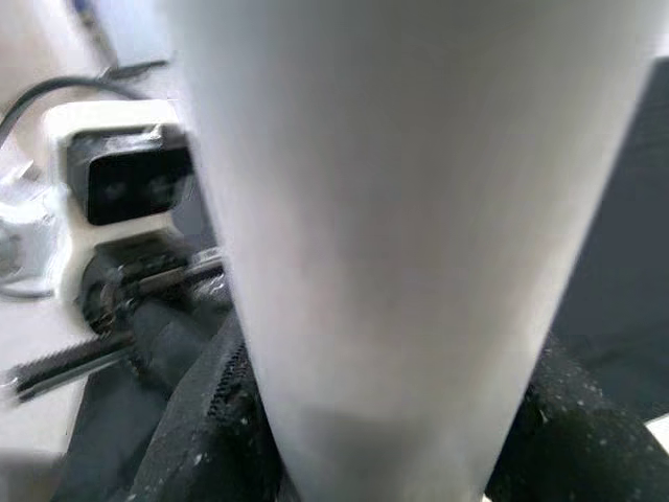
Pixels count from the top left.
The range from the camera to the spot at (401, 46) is 36 mm.
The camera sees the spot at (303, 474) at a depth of 63 mm.
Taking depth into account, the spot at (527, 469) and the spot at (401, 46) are 60 mm apart.
